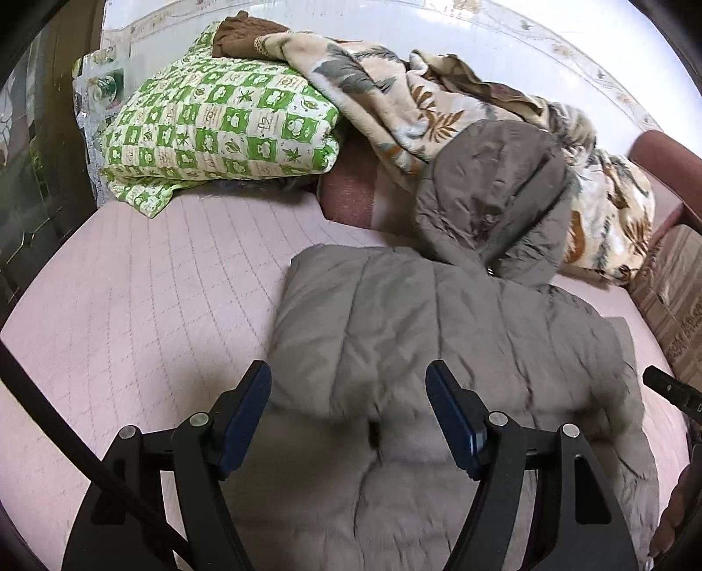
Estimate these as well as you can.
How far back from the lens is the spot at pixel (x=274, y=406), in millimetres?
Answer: 183 millimetres
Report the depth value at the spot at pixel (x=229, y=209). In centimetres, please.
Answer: 40.6 centimetres
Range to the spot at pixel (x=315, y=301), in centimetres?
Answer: 22.3 centimetres
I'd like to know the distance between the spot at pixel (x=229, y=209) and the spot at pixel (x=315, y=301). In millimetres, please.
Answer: 291 millimetres
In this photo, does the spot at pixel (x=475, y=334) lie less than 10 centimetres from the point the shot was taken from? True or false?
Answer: False
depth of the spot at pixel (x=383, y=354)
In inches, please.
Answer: 7.4 inches
